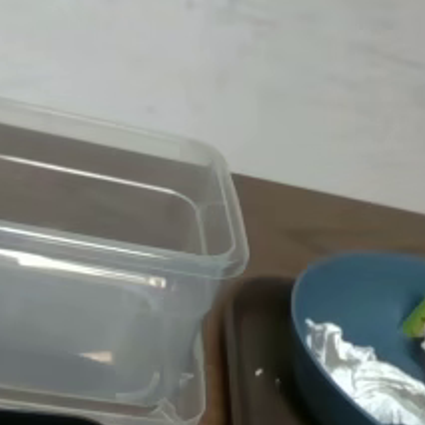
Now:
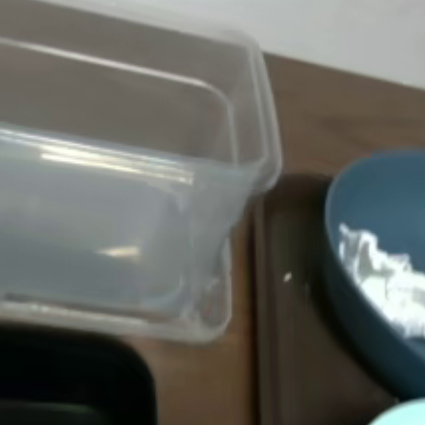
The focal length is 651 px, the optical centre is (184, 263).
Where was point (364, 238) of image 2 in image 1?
[329, 330]
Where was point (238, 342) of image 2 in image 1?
out of view
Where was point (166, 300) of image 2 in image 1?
[142, 394]
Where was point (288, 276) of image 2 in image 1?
[259, 371]
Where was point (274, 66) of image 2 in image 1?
[239, 180]
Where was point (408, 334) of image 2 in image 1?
[377, 421]
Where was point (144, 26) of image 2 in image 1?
[119, 141]
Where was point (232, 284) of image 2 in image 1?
[205, 379]
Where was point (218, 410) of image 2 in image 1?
out of view
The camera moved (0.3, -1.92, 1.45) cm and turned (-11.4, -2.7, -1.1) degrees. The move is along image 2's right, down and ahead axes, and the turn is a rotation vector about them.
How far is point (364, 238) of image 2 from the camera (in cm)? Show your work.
In image 1: (329, 330)
Lens distortion: small
With the camera's turn undone = (329, 330) rotated by (11.4, 2.7, 1.1) degrees = (361, 203)
Disparity in y = 203 - 238 = -35 px
Pixels from centre = 203 - 263 = -60 px
Depth = (focal length * move down - pixels from centre * move ahead) / disparity = (651 * (-1.92) - (-60) * 1.45) / (-35) = (-1249.92 - (-87)) / (-35) = -1162.92 / (-35) = 33.2 cm
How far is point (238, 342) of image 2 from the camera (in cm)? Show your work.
In image 1: out of view, so can't triangulate
Depth by eye ~ 32.9 cm
